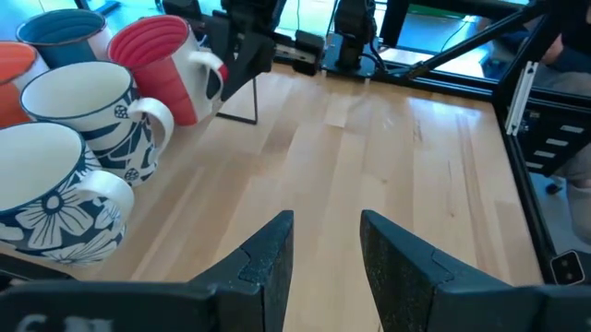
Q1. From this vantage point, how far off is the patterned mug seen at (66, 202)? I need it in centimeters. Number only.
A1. 19.9

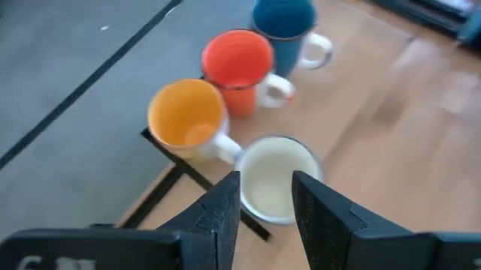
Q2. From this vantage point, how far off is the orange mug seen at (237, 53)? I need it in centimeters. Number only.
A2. 31.9

